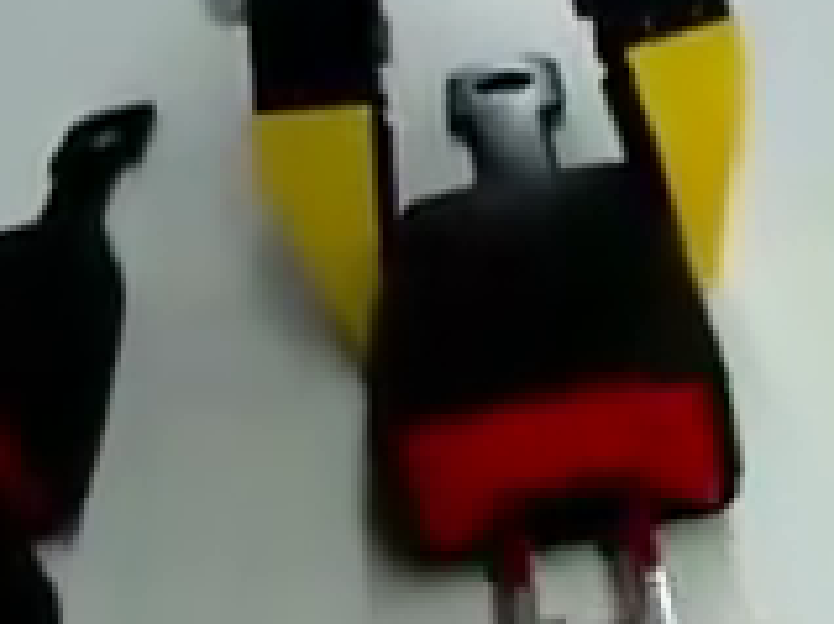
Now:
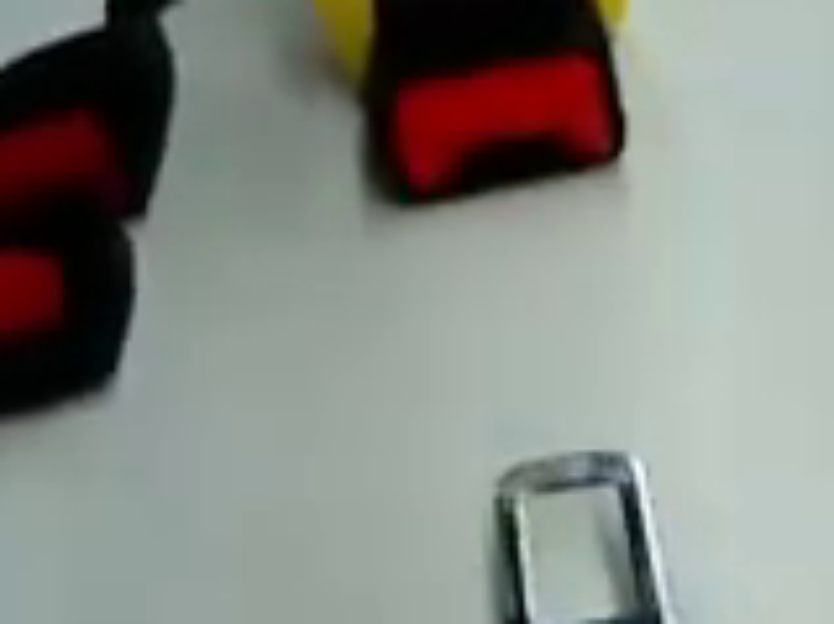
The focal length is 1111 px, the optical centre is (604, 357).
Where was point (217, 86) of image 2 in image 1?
[179, 307]
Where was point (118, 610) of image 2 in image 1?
out of view
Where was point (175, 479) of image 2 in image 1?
out of view
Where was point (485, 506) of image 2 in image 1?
out of view
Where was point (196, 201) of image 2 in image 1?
[142, 509]
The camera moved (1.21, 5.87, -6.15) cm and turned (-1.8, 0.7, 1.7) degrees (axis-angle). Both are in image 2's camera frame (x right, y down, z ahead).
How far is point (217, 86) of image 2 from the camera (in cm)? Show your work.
Match in image 1: (179, 307)
Lens distortion: too large to triangulate
Depth by eye ≈ 27.9 cm
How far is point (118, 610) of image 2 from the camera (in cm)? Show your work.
Match in image 1: out of view, so can't triangulate
Depth by eye ≈ 16.3 cm
